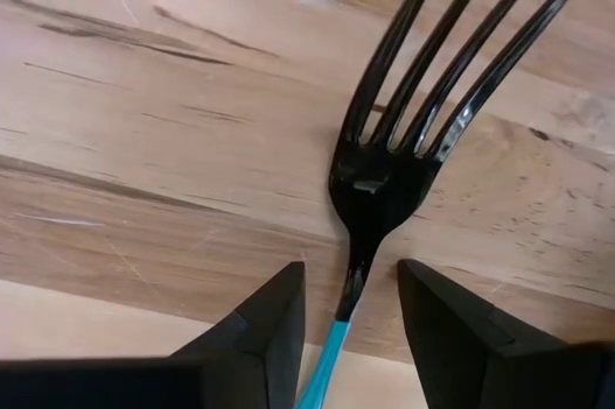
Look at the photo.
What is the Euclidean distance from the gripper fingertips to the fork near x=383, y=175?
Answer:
roughly 3.2 cm
